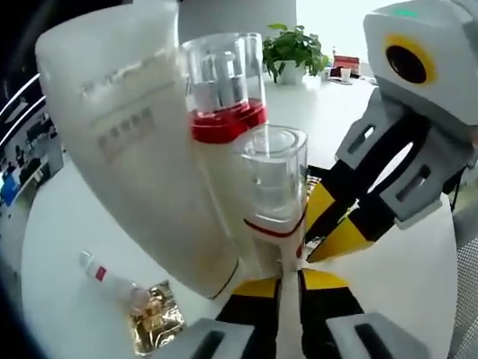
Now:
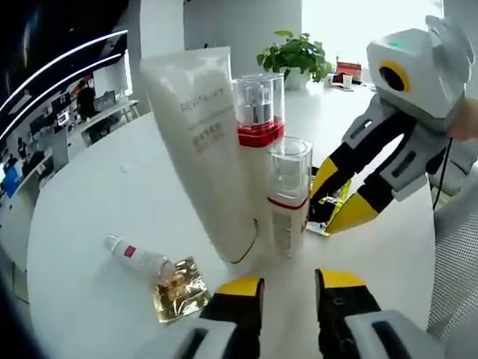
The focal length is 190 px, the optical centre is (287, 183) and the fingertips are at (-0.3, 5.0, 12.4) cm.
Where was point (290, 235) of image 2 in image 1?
[282, 268]
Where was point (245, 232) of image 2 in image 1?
[217, 264]
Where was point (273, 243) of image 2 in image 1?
[260, 272]
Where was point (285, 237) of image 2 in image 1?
[275, 270]
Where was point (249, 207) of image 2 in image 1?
[221, 230]
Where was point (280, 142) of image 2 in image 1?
[260, 136]
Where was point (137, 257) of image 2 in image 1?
[108, 281]
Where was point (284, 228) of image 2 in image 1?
[271, 259]
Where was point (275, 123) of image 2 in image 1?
[250, 105]
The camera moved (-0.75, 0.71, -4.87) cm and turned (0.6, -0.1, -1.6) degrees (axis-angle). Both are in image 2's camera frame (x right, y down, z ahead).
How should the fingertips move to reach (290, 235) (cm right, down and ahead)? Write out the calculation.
In image 1: (282, 268)
Lens distortion: small
With the camera's turn undone = (282, 268) rotated by (-0.6, 0.1, 1.6) degrees = (280, 270)
Parallax in y = 270 - 235 = 35 px
Pixels from centre = 270 - 183 = 87 px
Depth = (focal length · move down - pixels from centre · move ahead) / parallax = (190 · 0.71 - 87 · (-4.87)) / 35 = (134.9 - (-423.69)) / 35 = 558.59 / 35 = 16.0 cm
Right of the camera = (x - centre x) · depth / focal length = (290 - 287) · 16.0 / 190 = 0.3 cm
Down from the camera = (y - centre y) · depth / focal length = (235 - 183) · 16.0 / 190 = 4.4 cm
From the fingertips = (right, down, depth) - fingertips = (0.3, 4.4, 16.0) - (-0.3, 5.0, 12.4) = (0.6, -0.6, 3.6) cm
Between the fingers? no
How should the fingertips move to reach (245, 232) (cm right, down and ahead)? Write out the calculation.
In image 1: (217, 264)
Lens distortion: too large to triangulate
Depth ≈ 14.4 cm
Right of the camera ≈ -3.3 cm
Down from the camera ≈ 3.9 cm
From the fingertips = (right, down, depth) - fingertips = (-3.3, 3.9, 14.4) - (-0.3, 5.0, 12.4) = (-3.0, -1.1, 2.0) cm
Between the fingers? no
